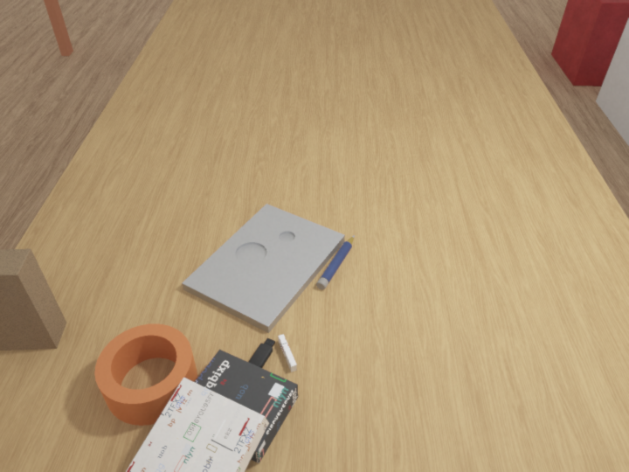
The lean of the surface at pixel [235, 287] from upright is 90 deg.
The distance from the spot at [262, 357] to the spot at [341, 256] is 8.2 inches.
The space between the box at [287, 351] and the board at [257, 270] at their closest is 0.8 inches.
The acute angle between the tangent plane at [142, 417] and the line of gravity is 0 deg.
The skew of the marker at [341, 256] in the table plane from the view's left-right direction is 64 deg.
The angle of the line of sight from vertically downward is 48 deg.
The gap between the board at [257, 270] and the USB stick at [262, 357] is 0.5 inches.
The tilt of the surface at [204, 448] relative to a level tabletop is 15 deg.
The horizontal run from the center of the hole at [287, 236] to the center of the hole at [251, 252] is 2.6 inches.
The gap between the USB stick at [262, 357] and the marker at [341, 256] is 4.5 inches.
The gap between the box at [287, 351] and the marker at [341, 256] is 4.0 inches.
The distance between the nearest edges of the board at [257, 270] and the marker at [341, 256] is 0.2 inches.
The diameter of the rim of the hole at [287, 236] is 1.0 inches.
